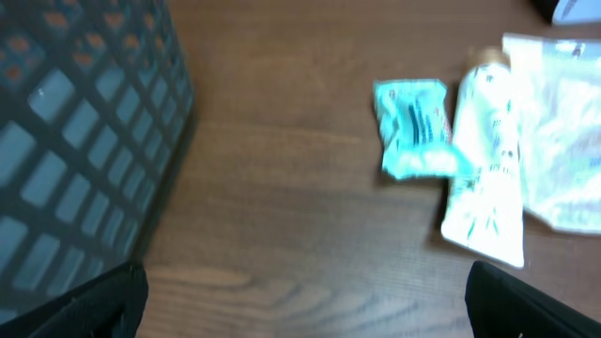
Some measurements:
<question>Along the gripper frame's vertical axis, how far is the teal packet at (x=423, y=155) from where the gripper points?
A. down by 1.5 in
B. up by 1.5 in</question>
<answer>A</answer>
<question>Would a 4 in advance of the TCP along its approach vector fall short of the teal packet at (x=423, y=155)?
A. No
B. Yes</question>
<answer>B</answer>
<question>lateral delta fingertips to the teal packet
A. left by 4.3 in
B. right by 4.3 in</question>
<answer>B</answer>
